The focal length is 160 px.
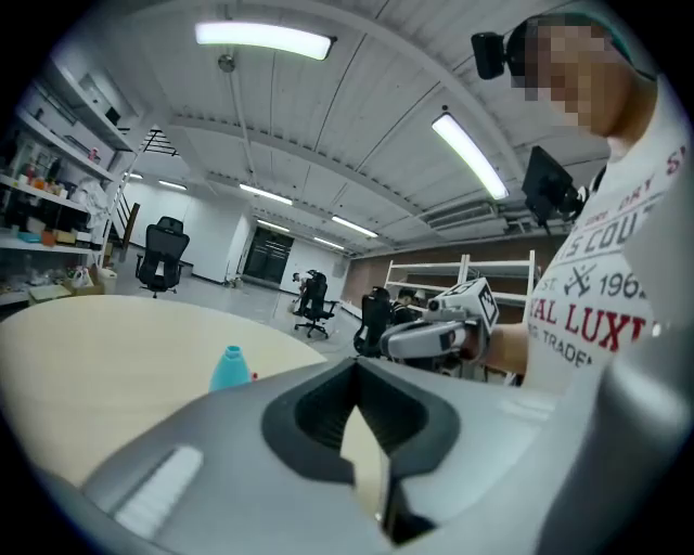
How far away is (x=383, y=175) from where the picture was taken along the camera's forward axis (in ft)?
7.544

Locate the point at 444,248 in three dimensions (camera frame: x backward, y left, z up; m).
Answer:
(-3.401, -2.096, 0.670)

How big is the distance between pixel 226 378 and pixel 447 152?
250.3 centimetres

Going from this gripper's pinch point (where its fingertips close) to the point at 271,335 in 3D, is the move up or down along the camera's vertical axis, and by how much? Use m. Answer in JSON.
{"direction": "down", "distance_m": 0.201}

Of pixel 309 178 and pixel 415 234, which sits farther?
pixel 415 234

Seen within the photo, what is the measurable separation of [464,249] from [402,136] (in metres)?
2.461

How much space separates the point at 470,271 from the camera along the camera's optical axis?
2.438 metres

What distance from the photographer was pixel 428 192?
7.756 ft

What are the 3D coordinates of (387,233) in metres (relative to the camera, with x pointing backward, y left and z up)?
(-4.600, -1.044, 1.299)

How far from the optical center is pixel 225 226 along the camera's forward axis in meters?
4.212

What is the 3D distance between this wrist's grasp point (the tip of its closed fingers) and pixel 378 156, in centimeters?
255.0

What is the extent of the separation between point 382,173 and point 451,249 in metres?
2.184

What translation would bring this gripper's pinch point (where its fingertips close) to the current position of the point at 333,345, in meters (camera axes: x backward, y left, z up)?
(-2.664, 0.333, -1.144)

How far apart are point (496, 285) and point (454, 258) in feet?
3.497

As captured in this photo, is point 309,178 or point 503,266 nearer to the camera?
point 503,266

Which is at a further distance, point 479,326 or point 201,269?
point 201,269

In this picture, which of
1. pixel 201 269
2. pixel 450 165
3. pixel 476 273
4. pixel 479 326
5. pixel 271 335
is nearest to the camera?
pixel 479 326

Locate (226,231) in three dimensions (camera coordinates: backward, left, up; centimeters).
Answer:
(-424.8, 390.3, 145.6)

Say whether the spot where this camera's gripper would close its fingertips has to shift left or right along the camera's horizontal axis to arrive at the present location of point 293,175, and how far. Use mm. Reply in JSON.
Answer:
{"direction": "left", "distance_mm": 1170}

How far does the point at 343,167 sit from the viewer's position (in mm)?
2287

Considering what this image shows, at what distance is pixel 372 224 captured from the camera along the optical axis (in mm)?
4349

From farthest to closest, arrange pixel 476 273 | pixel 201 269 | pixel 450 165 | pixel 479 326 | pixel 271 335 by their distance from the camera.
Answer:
pixel 201 269, pixel 476 273, pixel 450 165, pixel 271 335, pixel 479 326

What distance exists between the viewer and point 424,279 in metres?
3.697

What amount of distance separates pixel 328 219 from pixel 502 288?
420.1cm

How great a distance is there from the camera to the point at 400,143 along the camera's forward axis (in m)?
1.624

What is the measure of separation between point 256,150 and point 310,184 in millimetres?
1251

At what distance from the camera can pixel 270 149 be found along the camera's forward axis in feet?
6.247
